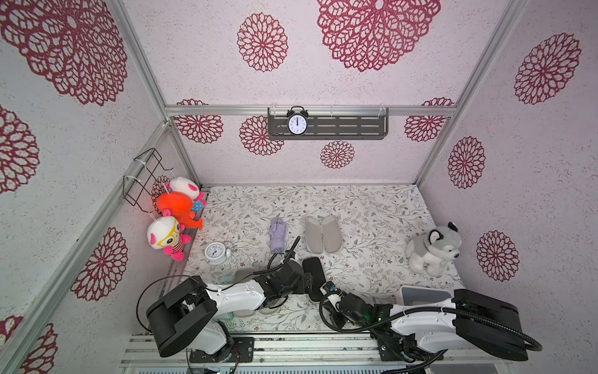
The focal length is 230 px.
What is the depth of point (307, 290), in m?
0.787
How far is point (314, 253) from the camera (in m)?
0.962
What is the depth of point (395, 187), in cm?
124.0
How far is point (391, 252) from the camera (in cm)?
98.9
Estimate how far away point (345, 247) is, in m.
1.007
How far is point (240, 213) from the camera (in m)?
1.128
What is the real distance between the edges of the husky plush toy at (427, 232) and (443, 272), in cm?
20.4
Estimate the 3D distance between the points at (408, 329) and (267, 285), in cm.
37.8
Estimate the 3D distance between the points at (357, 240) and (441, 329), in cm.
52.7
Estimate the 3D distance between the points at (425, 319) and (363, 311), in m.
0.163
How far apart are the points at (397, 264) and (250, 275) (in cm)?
60.6
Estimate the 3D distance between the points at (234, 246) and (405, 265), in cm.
71.7
